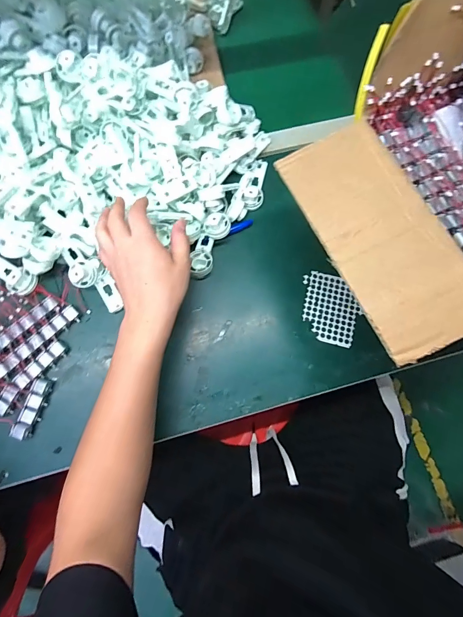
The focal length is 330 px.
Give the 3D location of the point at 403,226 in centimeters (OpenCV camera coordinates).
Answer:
(18.0, -8.7, 34.7)

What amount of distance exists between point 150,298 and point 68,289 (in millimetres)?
193

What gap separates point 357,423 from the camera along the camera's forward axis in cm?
59.9

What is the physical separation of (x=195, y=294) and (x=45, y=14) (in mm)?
468

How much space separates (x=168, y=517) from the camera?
51.0 centimetres

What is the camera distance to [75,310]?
468mm

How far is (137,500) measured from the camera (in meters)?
0.369

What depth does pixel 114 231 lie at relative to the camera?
1.258 feet

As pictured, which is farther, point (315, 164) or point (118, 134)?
point (118, 134)

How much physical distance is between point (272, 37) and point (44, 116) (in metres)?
0.540

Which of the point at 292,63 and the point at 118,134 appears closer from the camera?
the point at 118,134

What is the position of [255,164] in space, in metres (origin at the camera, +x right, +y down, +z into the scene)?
(0.039, -0.244, 0.535)

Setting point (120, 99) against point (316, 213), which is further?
point (120, 99)

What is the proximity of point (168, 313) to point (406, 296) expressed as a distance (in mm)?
251

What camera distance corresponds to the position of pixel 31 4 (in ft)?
1.435

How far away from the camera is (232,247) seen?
0.516 meters

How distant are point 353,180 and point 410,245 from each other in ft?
0.302

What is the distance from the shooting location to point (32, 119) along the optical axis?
438mm

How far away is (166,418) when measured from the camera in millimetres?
458

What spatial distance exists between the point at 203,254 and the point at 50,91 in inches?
12.57

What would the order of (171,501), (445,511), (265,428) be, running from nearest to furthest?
(171,501) < (265,428) < (445,511)

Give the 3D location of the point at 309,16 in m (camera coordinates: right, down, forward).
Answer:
(0.177, -0.667, 0.703)

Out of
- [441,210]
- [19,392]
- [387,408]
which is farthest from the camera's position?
[387,408]
